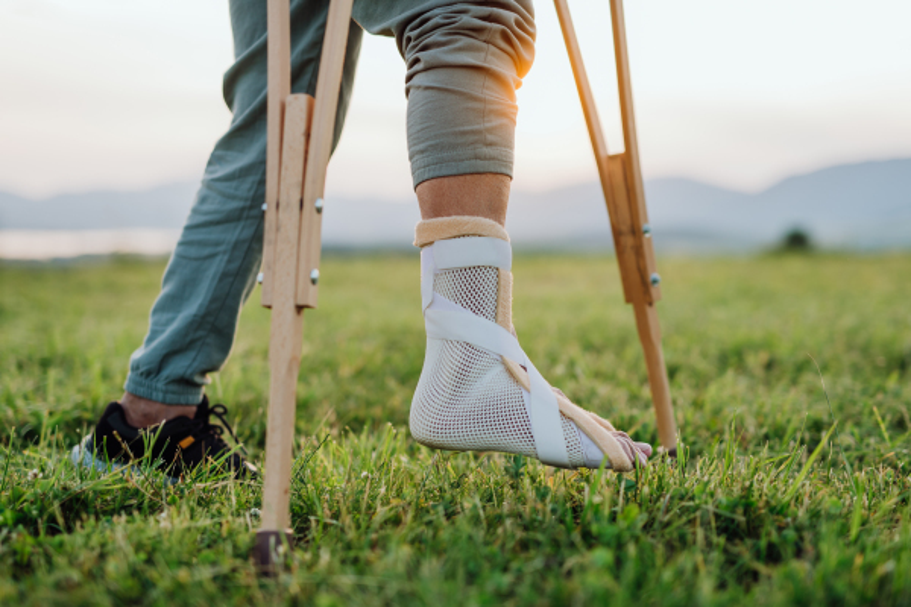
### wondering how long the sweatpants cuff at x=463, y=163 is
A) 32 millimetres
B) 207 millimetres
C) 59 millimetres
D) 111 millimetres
D)

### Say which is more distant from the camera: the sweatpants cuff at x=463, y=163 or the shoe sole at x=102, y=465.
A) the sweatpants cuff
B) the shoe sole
B)

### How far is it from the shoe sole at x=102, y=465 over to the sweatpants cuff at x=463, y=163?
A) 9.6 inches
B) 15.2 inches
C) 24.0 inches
C)

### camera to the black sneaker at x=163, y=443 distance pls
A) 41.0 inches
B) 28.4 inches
A)

